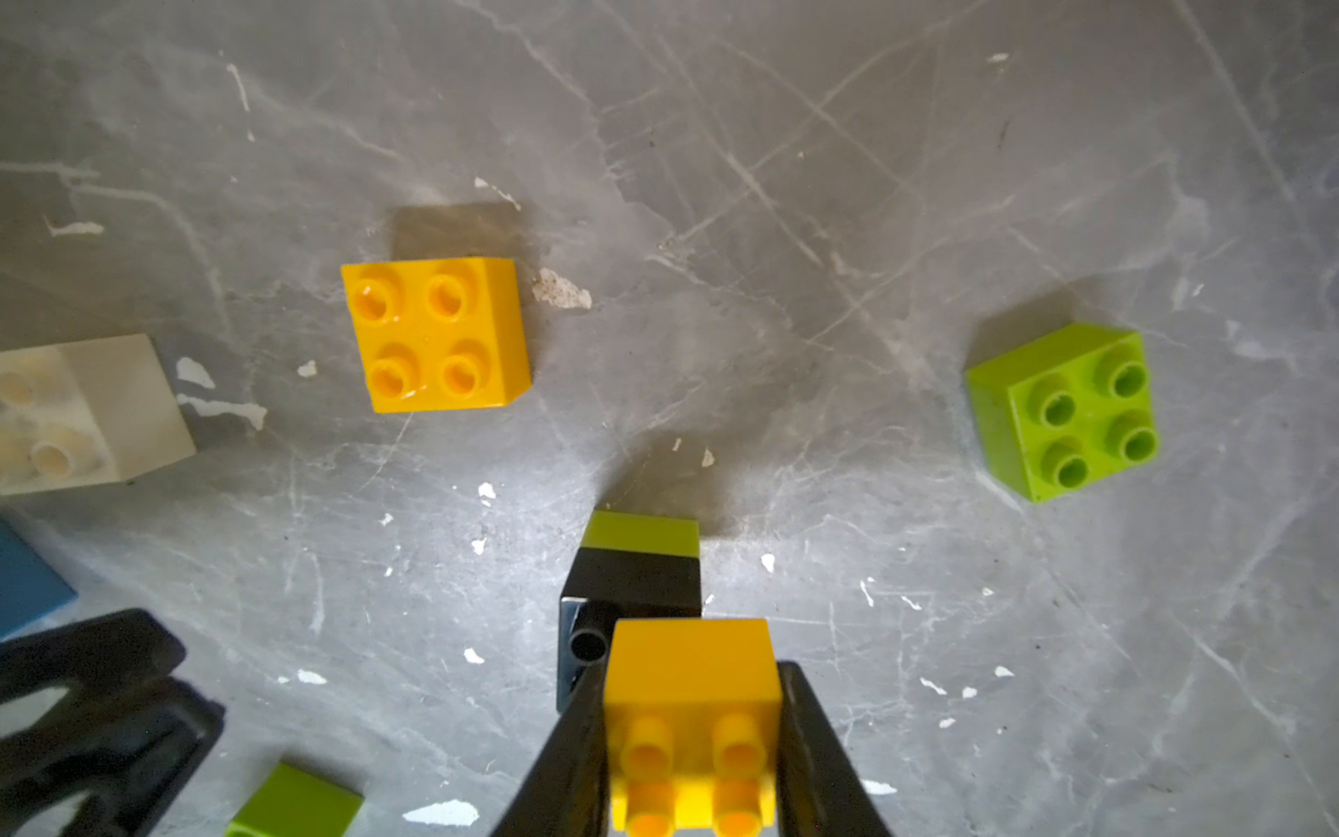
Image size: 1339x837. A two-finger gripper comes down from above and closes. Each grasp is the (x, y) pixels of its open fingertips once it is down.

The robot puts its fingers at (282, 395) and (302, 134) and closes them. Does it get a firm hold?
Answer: No

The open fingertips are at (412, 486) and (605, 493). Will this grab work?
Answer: No

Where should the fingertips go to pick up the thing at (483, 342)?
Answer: [[442, 230], [473, 419]]

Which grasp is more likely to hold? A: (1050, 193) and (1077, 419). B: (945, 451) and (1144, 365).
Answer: B

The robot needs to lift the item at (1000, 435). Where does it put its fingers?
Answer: [[997, 313], [1022, 515]]

